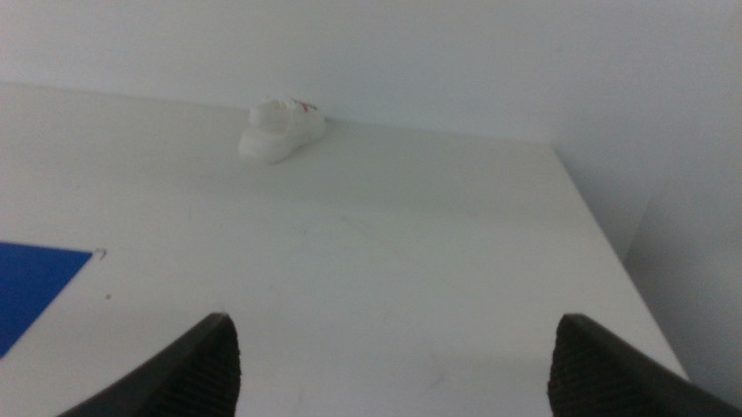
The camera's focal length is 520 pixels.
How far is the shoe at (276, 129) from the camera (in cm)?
57.4
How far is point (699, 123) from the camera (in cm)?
59.1
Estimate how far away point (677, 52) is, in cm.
57.4
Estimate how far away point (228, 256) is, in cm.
38.7
